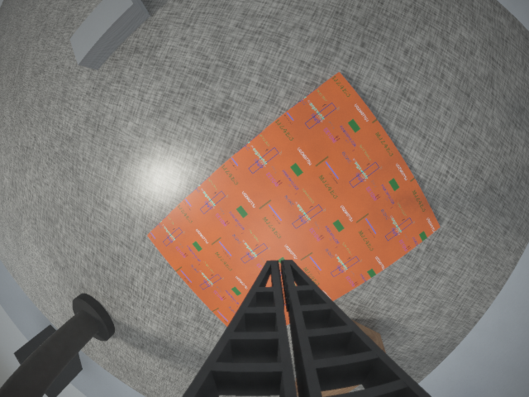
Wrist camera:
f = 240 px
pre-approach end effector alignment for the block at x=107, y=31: left: 16.9cm / up: 17.3cm
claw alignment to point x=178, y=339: left: 12.4cm / down: 21.2cm
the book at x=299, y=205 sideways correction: right: 2.5cm
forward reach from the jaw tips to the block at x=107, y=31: 13.3cm
